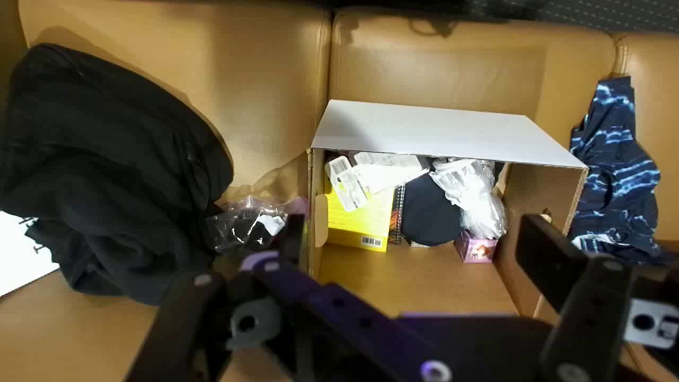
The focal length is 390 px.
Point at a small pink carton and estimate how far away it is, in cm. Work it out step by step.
Location: (476, 248)
Endpoints: (455, 244), (493, 254)
Size in pixels = √((493 − 455)² + (254 − 244)²) = 39 px
Physical size ≈ 8.1 cm
Distance = focal length × physical size / size in pixels = 390 × 8.1 / 39 = 81.0 cm
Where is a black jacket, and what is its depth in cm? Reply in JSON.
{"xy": [106, 165], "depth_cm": 63.6}
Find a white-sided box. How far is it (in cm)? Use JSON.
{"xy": [445, 129], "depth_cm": 65.4}
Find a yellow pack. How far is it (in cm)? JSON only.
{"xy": [364, 218], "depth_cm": 81.5}
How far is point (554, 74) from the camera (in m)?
0.775
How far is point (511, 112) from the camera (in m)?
0.798
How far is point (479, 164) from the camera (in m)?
0.713
